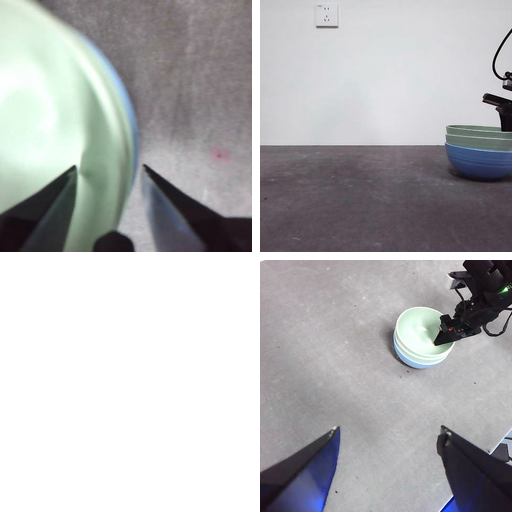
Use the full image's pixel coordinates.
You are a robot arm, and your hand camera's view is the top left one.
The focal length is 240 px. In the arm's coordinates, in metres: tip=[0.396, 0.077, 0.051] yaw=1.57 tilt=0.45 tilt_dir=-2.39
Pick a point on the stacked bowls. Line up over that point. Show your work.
Stacked bowls: at (33, 115)
Spot straight below the gripper: (115, 166)
Error right in the image ≈ -0.065 m
Error up in the image ≈ 0.031 m
Image right, in the arm's axes = (cos(yaw), sin(yaw)) = (cos(1.57), sin(1.57)) = (0.001, 1.000)
Image up, in the arm's axes = (-sin(yaw), cos(yaw)) = (-1.000, 0.001)
Move = error right × image right + error up × image up = -0.065 × (0.001, 1.000) + 0.031 × (-1.000, 0.001) = (-0.031, -0.065) m
Goal = tip + move = (0.396, 0.077) + (-0.031, -0.065) = (0.365, 0.012) m
Length of the move = √((-0.031)² + (-0.065)²) = 0.072 m
Already lined up (within 0.02 m)? 0.072 ≥ 0.02, so no
